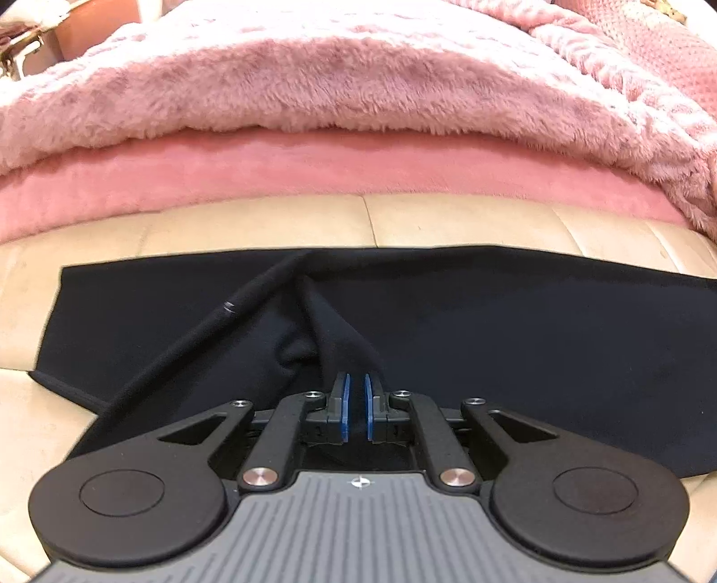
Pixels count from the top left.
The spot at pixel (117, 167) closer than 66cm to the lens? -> yes
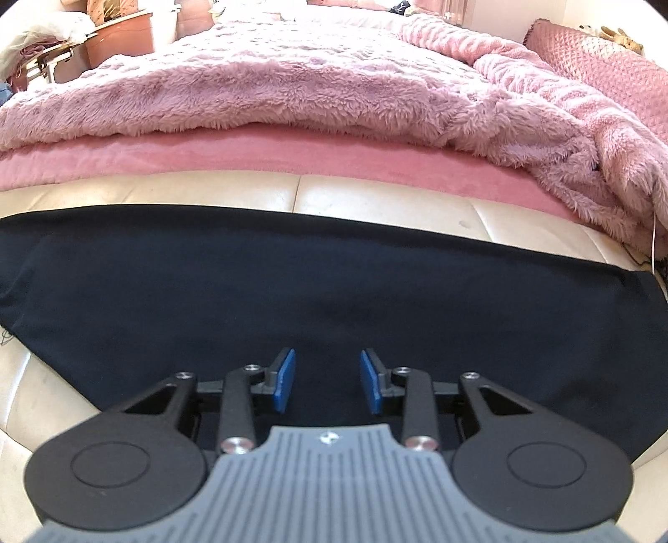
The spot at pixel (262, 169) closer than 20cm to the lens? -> no
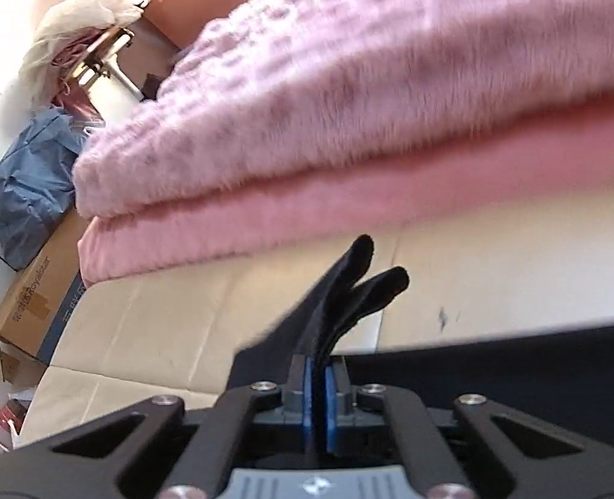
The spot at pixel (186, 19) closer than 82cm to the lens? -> no
